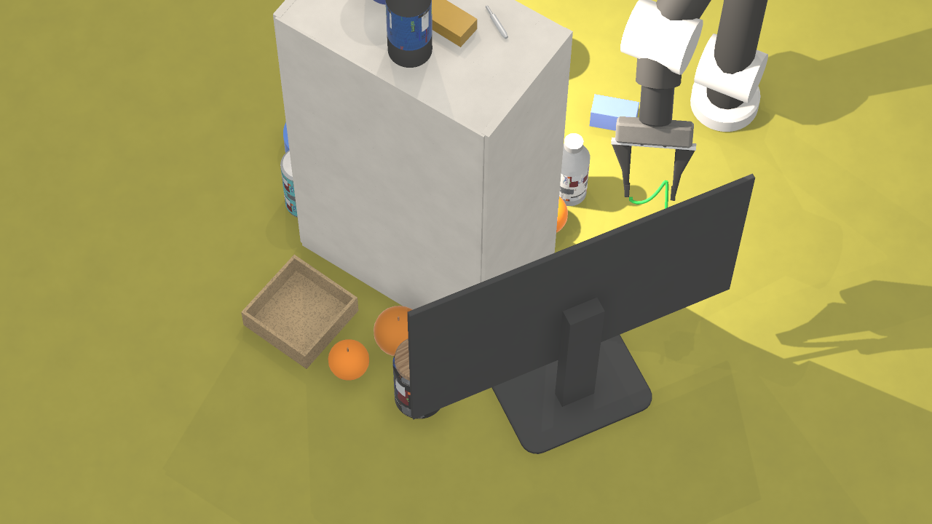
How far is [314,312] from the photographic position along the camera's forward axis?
11.290 feet

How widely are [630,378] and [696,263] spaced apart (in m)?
0.268

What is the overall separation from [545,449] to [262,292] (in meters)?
0.507

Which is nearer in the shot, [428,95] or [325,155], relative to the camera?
[428,95]

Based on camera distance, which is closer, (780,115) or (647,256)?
(647,256)

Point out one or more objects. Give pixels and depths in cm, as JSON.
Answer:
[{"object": "tray", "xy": [300, 311], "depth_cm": 344.2}, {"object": "block", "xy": [452, 22], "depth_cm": 293.1}]

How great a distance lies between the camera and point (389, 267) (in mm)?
3369

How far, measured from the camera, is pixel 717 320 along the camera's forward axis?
344.2cm

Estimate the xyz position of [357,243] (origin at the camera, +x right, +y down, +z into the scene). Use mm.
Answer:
(-168, -29, 3371)

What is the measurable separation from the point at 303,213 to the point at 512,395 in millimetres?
431

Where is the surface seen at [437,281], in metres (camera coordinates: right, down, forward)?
(-0.042, 0.029, 3.301)

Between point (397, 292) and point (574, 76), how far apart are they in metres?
0.522

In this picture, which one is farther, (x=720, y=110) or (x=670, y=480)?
(x=720, y=110)

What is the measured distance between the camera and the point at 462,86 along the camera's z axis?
2909mm

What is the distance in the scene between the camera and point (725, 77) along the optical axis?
3512 millimetres

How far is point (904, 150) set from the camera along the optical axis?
359.8 cm

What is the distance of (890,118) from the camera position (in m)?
3.628

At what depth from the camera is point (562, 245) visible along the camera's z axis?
138.05 inches
